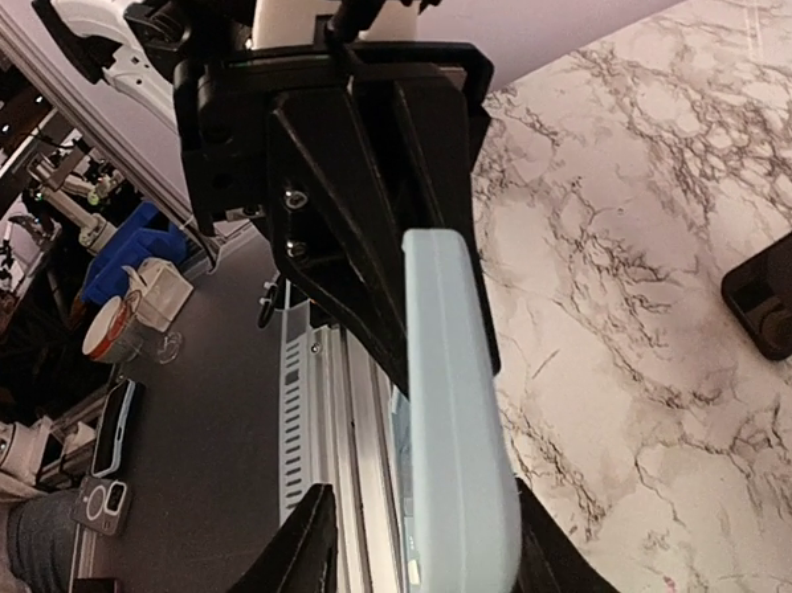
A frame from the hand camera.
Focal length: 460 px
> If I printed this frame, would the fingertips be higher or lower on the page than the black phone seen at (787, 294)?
Lower.
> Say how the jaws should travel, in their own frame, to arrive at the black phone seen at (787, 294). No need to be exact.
25 centimetres right, 3 centimetres down and 14 centimetres forward.
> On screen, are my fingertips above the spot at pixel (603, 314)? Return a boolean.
False.
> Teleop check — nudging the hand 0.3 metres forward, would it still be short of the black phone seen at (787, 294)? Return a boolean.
False
